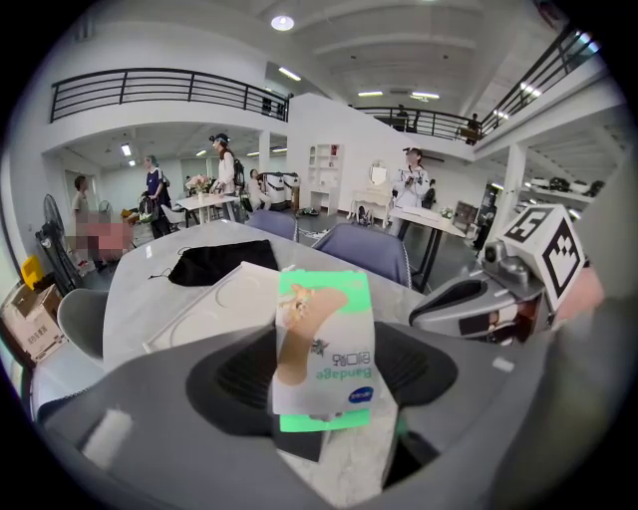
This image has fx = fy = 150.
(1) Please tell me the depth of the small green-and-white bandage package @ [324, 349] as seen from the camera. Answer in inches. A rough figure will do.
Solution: It's about 3 in away.
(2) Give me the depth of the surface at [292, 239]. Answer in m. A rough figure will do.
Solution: It's 0.62 m away.
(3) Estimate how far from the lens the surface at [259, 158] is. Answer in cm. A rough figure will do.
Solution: I'd say 346 cm.
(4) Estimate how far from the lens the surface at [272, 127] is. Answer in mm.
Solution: It's about 3232 mm away.
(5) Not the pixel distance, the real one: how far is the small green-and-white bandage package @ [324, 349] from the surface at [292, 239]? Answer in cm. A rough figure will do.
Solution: 56 cm
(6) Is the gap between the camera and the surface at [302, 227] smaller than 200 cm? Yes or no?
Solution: no
